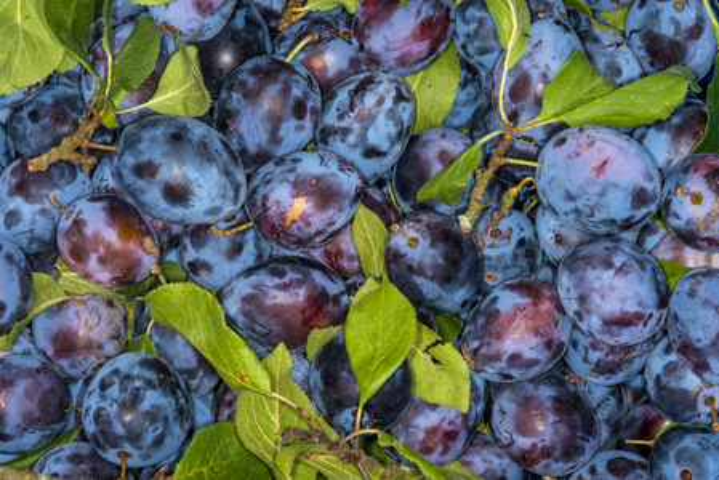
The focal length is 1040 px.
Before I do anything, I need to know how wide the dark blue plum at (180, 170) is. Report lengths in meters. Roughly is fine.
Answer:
Just about 0.03 m.
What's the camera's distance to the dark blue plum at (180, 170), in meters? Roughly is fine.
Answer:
It's roughly 0.32 m from the lens.
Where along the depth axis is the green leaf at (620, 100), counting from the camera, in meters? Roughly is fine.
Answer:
The camera is 0.34 m from the green leaf at (620, 100).
